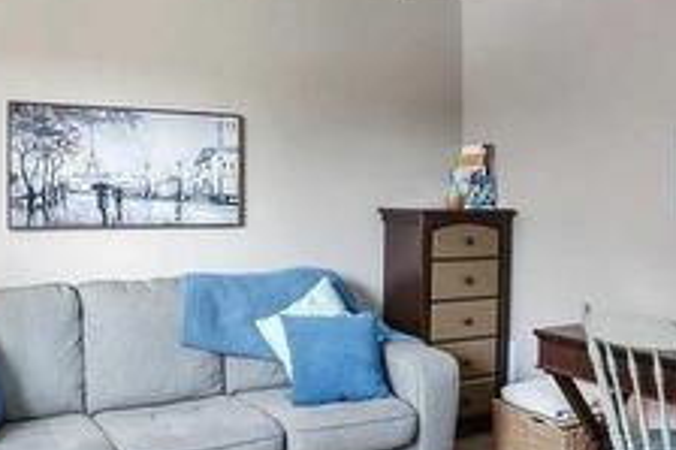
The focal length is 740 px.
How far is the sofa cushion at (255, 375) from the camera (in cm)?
316.4
